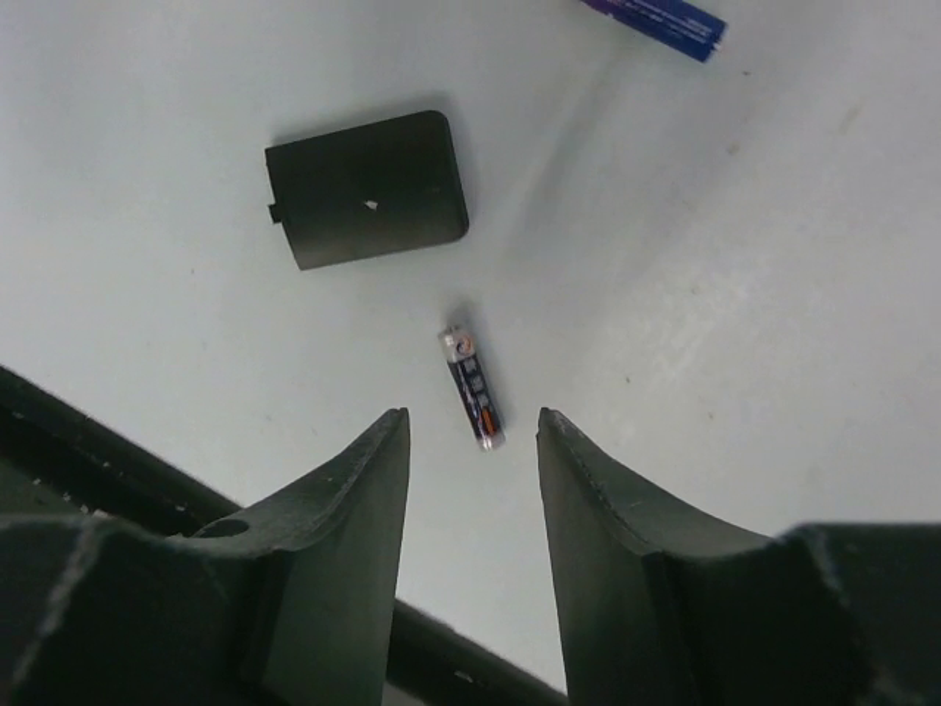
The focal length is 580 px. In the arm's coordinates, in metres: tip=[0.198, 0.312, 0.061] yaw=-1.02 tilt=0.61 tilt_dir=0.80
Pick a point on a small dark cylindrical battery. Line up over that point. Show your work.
Small dark cylindrical battery: pixel (459, 346)
Spot straight below the gripper: (496, 369)
Offset right in the image ≈ -0.011 m
Offset up in the image ≈ 0.009 m
Image right, in the arm's axes = (cos(yaw), sin(yaw)) = (cos(-1.02), sin(-1.02)) = (0.523, -0.852)
Image up, in the arm's axes = (-sin(yaw), cos(yaw)) = (0.852, 0.523)
Move = offset right × image right + offset up × image up = -0.011 × (0.523, -0.852) + 0.009 × (0.852, 0.523) = (0.002, 0.014) m
Target = tip + move = (0.198, 0.312) + (0.002, 0.014) = (0.200, 0.326) m
Length of the move = √(0.002² + 0.014²) = 0.014 m
Lined up to begin with (within 0.02 m)? 0.014 < 0.02, so yes
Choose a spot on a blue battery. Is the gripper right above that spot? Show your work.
Blue battery: pixel (674, 22)
Spot straight below the gripper: (496, 369)
Offset right in the image ≈ 0.047 m
Offset up in the image ≈ 0.097 m
Image right, in the arm's axes = (cos(yaw), sin(yaw)) = (cos(-1.02), sin(-1.02)) = (0.523, -0.852)
Image up, in the arm's axes = (-sin(yaw), cos(yaw)) = (0.852, 0.523)
Move = offset right × image right + offset up × image up = 0.047 × (0.523, -0.852) + 0.097 × (0.852, 0.523) = (0.107, 0.011) m
Target = tip + move = (0.198, 0.312) + (0.107, 0.011) = (0.305, 0.323) m
Length of the move = √(0.107² + 0.011²) = 0.108 m
Lined up (within 0.02 m)? 0.108 ≥ 0.02, so no
